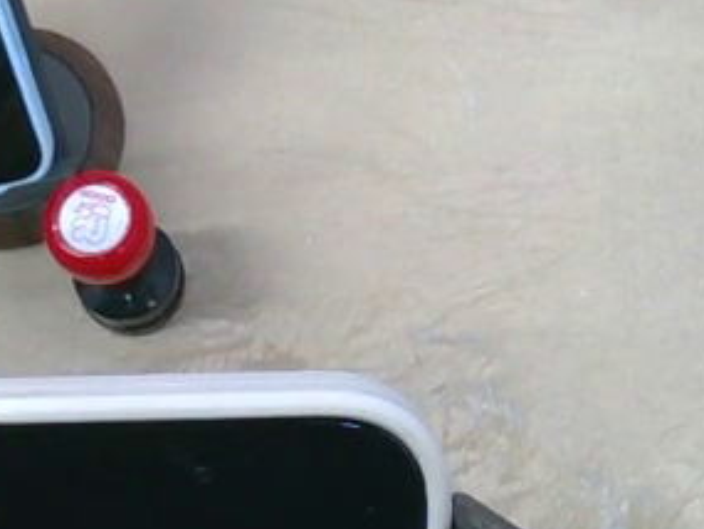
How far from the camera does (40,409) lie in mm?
124

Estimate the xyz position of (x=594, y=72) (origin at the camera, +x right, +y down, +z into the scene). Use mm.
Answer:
(89, -71, 441)

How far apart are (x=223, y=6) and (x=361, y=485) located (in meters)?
0.35

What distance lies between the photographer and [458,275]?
415 mm

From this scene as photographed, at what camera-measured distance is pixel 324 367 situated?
0.40 metres

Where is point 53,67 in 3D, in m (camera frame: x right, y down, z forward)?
(-0.120, -0.078, 0.427)

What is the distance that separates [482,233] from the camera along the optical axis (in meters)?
0.42

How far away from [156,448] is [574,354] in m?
0.30

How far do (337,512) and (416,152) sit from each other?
12.21 inches

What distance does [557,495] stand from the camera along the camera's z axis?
39.0cm

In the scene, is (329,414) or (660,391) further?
(660,391)

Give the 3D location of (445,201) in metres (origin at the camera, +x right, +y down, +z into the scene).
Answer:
(0.033, -0.022, 0.424)

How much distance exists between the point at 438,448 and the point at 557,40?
13.36 inches

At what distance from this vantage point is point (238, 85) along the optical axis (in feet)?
1.44

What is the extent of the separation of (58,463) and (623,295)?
318mm

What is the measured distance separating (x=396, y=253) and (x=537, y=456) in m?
0.09

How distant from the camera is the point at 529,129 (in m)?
0.43

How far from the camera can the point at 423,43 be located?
444 millimetres

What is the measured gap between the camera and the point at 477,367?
40.4 cm

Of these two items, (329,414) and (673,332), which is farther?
(673,332)
